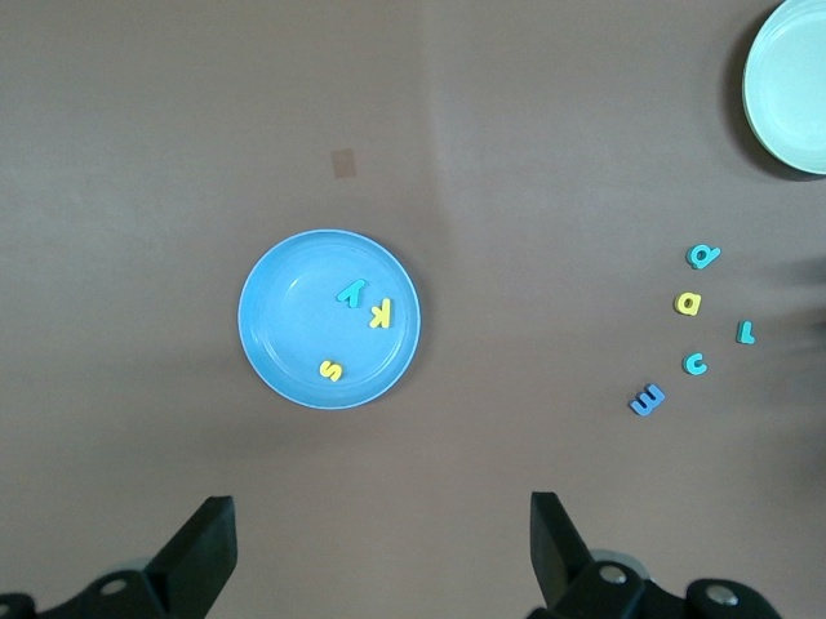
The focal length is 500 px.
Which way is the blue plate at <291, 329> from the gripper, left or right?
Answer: left
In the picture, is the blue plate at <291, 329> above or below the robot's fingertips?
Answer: above
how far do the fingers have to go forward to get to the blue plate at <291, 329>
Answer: ~40.1 cm
